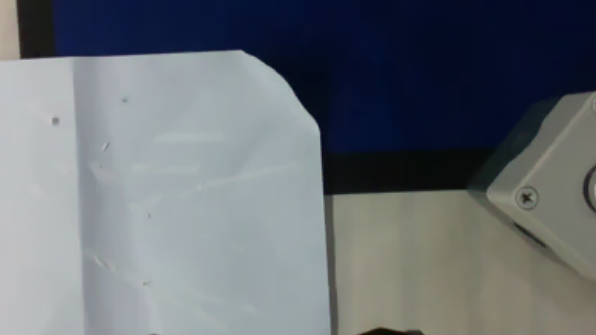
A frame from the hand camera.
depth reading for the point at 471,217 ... 43.2 cm.
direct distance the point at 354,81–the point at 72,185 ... 18.4 cm.
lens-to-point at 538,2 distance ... 42.9 cm.
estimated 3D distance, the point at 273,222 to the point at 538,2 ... 21.2 cm.
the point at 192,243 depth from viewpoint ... 42.5 cm.
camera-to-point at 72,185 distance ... 41.9 cm.
